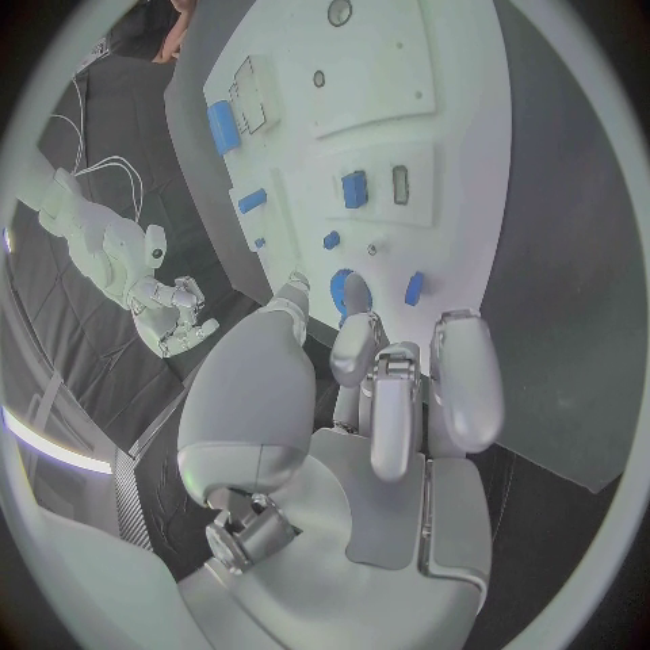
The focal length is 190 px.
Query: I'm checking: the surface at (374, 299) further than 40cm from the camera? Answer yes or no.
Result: no
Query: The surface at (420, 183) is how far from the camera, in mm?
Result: 107mm
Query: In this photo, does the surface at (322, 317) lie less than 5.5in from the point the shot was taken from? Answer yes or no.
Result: no
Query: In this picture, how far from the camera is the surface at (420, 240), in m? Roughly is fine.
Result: 0.14m
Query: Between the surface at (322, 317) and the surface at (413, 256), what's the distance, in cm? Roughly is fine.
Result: 21cm
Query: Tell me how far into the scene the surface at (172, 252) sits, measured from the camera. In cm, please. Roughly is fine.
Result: 78cm
